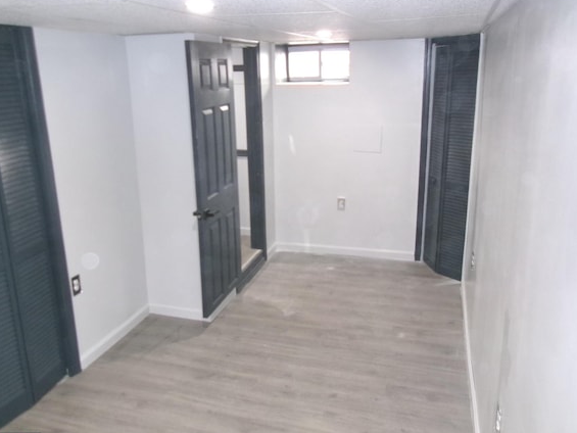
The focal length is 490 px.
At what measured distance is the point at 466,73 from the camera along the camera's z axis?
4166 mm

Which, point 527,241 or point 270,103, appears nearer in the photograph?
point 527,241

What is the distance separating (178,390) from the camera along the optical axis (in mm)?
3131

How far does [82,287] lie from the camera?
328 cm

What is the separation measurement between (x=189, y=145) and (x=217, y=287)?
119 cm

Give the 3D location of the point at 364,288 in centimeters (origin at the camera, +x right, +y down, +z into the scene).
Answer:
(70, 67, 456)

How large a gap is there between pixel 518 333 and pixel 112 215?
2799mm

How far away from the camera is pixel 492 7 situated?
2.24 metres

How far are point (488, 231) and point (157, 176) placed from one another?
2402 millimetres

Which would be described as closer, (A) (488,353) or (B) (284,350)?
(A) (488,353)

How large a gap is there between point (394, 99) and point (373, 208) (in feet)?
3.73

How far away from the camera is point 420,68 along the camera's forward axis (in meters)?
4.62

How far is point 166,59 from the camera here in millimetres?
3529

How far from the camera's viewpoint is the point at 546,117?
4.91ft

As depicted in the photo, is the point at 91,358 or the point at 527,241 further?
the point at 91,358

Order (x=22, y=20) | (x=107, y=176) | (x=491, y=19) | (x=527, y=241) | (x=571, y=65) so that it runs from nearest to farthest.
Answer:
(x=571, y=65) < (x=527, y=241) < (x=22, y=20) < (x=491, y=19) < (x=107, y=176)

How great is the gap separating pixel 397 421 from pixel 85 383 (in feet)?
6.53

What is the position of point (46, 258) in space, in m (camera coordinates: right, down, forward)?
(-1.49, 0.26, 3.01)

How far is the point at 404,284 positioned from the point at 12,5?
12.4 ft

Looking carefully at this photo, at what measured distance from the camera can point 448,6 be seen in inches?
82.9

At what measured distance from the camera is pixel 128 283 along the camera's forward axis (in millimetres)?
3787

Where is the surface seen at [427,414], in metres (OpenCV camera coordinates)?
(0.82, 1.16, 2.88)

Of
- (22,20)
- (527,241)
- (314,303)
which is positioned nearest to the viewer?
(527,241)
